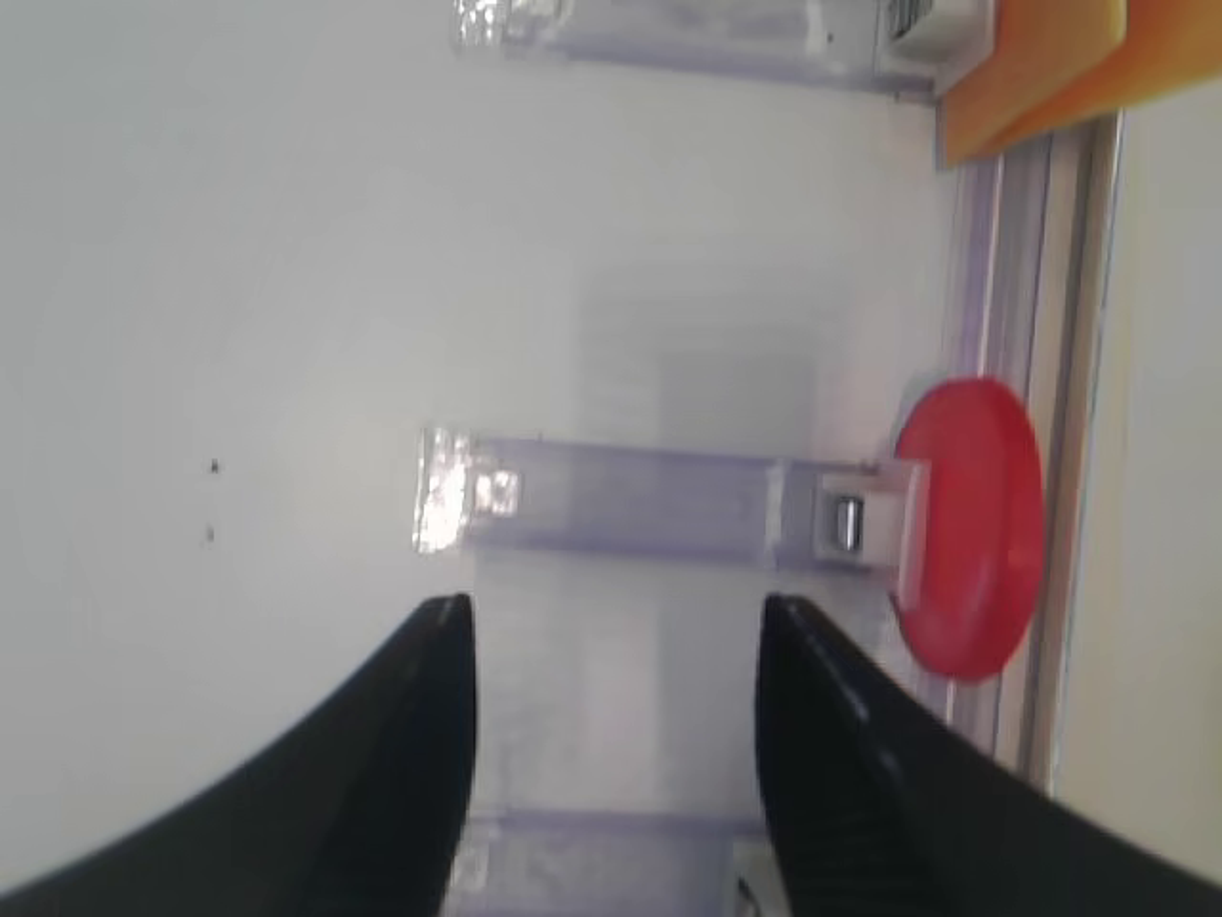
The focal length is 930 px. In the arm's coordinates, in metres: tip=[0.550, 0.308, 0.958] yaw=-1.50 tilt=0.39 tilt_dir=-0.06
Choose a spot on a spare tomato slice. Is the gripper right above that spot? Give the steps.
Spare tomato slice: pixel (969, 528)
Where the gripper would land: (583, 512)
Gap right in the picture ≈ 0.096 m
Gap up in the picture ≈ 0.000 m
Picture right, in the arm's axes = (cos(yaw), sin(yaw)) = (cos(-1.50), sin(-1.50)) = (0.071, -0.997)
Picture up, in the arm's axes = (-sin(yaw), cos(yaw)) = (0.997, 0.071)
Move = gap right × picture right + gap up × picture up = 0.096 × (0.071, -0.997) + 0.000 × (0.997, 0.071) = (0.007, -0.096) m
Goal = tip + move = (0.550, 0.308) + (0.007, -0.096) = (0.557, 0.212) m
Length of the move = √(0.007² + (-0.096)²) = 0.096 m
Lined up (within 0.02 m)? 0.096 ≥ 0.02, so no
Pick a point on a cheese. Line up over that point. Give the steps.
Cheese: pixel (1041, 69)
Where the gripper would land: (583, 512)
Gap right in the picture ≈ 0.114 m
Gap up in the picture ≈ 0.115 m
Picture right, in the arm's axes = (cos(yaw), sin(yaw)) = (cos(-1.50), sin(-1.50)) = (0.071, -0.997)
Picture up, in the arm's axes = (-sin(yaw), cos(yaw)) = (0.997, 0.071)
Move = gap right × picture right + gap up × picture up = 0.114 × (0.071, -0.997) + 0.115 × (0.997, 0.071) = (0.123, -0.105) m
Goal = tip + move = (0.550, 0.308) + (0.123, -0.105) = (0.673, 0.203) m
Length of the move = √(0.123² + (-0.105)²) = 0.162 m
Lined up before moving (within 0.02 m)? 0.162 ≥ 0.02, so no
